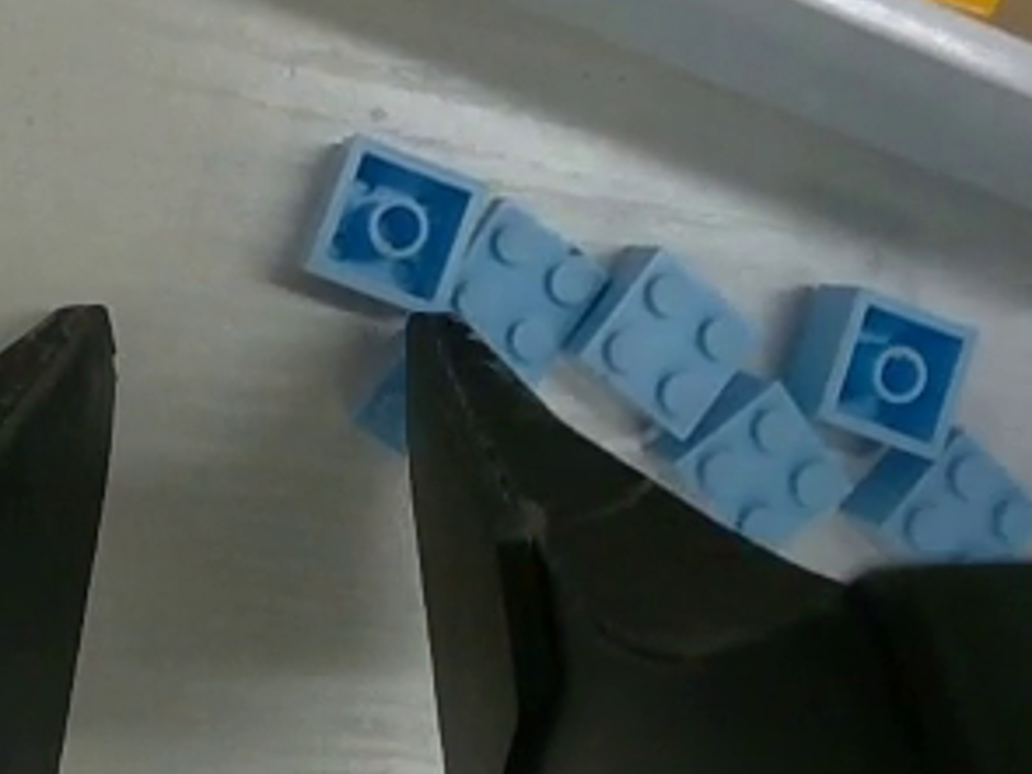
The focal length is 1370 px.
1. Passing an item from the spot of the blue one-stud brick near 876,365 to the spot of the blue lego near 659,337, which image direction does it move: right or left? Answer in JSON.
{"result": "left"}
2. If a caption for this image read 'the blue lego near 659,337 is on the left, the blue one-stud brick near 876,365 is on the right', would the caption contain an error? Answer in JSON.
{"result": "no"}
